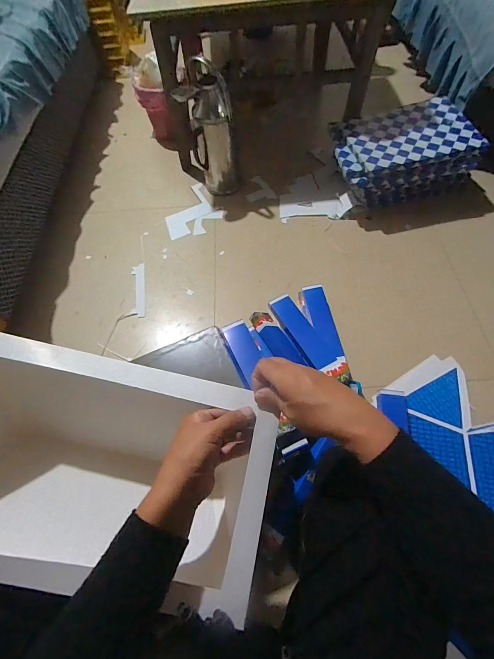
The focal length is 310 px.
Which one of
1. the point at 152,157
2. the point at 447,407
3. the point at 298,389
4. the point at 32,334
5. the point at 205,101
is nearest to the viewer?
the point at 298,389

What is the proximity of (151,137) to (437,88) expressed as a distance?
1302 mm

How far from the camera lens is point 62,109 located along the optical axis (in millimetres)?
1271

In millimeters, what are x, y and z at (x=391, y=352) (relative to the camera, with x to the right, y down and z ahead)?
(434, 70, 923)

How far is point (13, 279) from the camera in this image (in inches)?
37.33

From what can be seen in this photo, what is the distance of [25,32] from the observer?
1.064 m

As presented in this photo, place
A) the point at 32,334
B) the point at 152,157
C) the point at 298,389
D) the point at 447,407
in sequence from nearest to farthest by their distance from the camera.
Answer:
the point at 298,389 < the point at 447,407 < the point at 32,334 < the point at 152,157

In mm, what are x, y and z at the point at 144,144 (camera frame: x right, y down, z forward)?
(-487, -880, 1475)

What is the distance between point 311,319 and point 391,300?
0.304 meters

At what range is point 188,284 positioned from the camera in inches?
42.23

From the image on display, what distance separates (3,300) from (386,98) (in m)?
1.995

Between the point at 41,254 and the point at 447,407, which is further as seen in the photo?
the point at 41,254

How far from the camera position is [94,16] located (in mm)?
1765

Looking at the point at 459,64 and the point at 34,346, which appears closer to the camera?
the point at 34,346

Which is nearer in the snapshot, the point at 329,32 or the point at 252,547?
the point at 252,547

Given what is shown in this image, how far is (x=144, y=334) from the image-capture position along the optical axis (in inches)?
38.78

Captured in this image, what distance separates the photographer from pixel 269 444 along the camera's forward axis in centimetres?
36.6

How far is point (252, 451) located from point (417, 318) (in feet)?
2.683

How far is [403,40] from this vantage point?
187.6cm

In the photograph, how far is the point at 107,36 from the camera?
71.79 inches

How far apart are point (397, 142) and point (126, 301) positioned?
3.506 feet

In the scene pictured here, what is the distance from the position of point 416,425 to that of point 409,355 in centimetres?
21.4

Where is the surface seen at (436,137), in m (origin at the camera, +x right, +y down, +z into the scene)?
(0.641, -0.652, 1.051)
